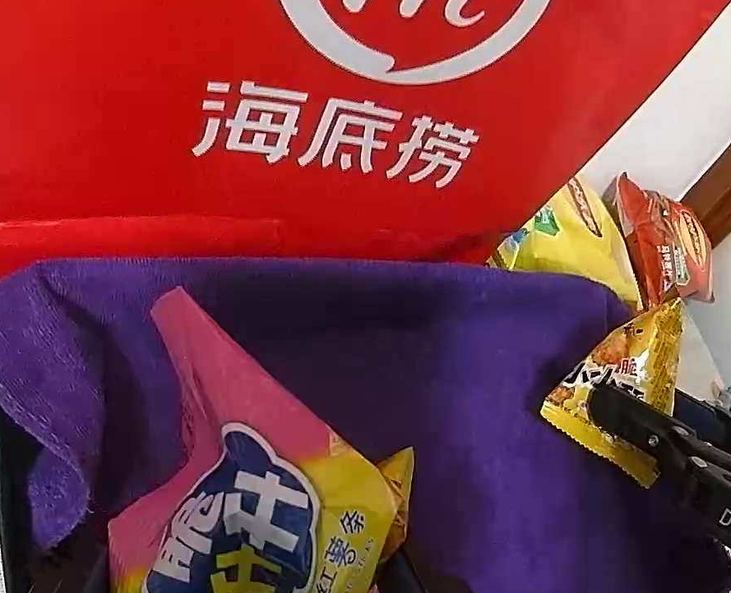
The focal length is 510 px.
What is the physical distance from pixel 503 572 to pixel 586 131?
0.591 feet

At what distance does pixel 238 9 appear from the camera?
0.11 meters

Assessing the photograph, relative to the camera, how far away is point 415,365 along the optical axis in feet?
0.73

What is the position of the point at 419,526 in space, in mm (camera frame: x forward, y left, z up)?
(178, -23, -85)

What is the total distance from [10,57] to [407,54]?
10.4 cm

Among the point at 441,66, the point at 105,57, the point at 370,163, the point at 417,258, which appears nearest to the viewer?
the point at 105,57

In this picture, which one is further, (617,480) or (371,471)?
(617,480)

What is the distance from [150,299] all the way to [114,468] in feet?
0.19

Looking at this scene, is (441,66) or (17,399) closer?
(17,399)

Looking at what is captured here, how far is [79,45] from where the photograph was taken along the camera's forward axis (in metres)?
0.10

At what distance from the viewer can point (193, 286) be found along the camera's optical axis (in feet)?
0.54

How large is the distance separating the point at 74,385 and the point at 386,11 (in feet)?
0.44

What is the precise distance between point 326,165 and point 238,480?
110mm

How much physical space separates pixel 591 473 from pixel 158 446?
216 mm

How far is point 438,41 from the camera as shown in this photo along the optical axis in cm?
13.4

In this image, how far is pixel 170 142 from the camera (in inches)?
5.22

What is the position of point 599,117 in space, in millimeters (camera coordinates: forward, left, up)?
(177, -95, 74)

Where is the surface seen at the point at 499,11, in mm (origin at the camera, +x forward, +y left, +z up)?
(129, -44, 85)

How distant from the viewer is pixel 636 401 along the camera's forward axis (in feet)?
0.65

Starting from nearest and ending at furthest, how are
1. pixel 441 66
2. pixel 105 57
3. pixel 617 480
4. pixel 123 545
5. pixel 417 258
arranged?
pixel 123 545 → pixel 105 57 → pixel 441 66 → pixel 417 258 → pixel 617 480

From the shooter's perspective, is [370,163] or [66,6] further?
[370,163]

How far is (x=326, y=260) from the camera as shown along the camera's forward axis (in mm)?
192

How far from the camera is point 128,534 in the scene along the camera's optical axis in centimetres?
8.1
